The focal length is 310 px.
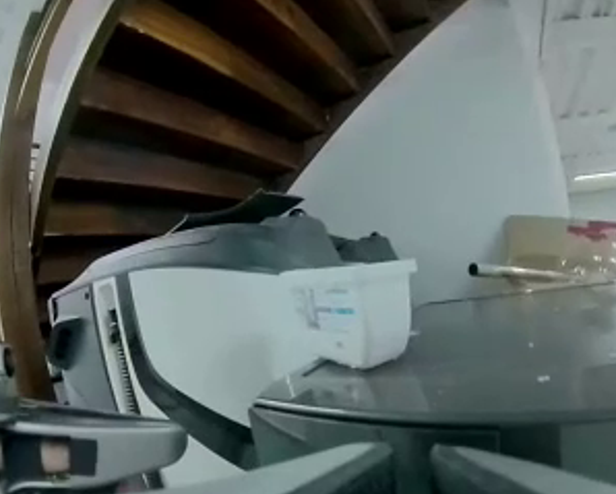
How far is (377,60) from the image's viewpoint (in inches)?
61.51

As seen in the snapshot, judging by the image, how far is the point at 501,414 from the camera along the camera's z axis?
0.417 ft

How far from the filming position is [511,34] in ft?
4.34

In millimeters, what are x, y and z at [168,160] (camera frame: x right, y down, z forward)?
(-612, -375, 1409)

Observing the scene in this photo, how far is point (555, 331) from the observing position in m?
0.23

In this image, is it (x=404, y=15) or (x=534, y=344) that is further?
(x=404, y=15)

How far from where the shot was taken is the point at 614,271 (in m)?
0.57

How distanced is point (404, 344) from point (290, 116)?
1460mm

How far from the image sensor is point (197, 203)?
1671mm

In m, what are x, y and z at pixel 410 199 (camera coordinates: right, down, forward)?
(0.506, -0.255, 1.547)

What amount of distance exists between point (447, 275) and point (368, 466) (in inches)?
60.38

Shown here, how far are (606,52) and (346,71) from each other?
2358 millimetres

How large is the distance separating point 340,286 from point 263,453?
0.16 meters

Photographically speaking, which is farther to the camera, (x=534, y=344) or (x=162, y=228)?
(x=162, y=228)

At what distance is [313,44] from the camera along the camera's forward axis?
1.26m

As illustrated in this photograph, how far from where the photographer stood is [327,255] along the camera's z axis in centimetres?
71.2

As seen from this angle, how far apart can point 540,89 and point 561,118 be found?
2337 mm

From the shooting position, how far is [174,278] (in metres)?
0.51

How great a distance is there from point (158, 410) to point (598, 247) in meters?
1.10

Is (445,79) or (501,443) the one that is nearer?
(501,443)

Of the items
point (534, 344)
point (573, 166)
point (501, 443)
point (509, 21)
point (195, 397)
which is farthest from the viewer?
point (573, 166)

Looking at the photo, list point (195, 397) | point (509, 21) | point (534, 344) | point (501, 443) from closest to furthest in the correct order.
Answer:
point (501, 443) → point (534, 344) → point (195, 397) → point (509, 21)

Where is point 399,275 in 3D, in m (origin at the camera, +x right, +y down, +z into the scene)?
(0.082, 0.025, 0.274)
